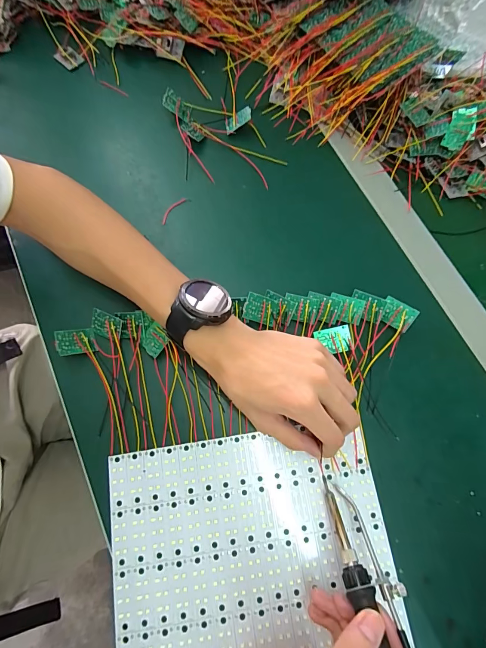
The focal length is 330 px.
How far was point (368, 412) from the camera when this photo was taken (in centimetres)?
32.4

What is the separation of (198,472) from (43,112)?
1.592ft

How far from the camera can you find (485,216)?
0.411 meters

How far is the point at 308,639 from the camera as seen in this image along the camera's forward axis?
10.63 inches

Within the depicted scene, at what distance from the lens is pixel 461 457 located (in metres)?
0.316

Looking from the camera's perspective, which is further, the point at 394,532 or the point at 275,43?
the point at 275,43

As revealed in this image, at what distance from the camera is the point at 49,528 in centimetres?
41.6

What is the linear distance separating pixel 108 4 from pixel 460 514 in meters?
0.744

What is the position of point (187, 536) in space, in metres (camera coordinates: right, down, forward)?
(-0.048, 0.186, 0.290)

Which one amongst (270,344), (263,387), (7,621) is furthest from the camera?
(7,621)

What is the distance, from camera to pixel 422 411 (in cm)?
32.6

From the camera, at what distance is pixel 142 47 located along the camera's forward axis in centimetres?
44.9

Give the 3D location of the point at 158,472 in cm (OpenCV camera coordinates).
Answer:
(-7.7, 13.6, 30.4)

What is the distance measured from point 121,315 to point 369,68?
0.408m

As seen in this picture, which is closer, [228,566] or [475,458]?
[228,566]

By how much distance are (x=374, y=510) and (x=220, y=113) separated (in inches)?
18.84

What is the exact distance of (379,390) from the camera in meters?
0.326

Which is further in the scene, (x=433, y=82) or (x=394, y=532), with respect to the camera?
(x=433, y=82)

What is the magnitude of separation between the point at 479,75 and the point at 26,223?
591mm

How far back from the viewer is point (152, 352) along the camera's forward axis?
1.068 ft

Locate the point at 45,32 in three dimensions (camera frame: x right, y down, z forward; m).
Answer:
(-0.273, -0.403, 0.460)

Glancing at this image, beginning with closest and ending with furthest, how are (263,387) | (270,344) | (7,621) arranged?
(263,387) < (270,344) < (7,621)

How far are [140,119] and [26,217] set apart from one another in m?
0.211
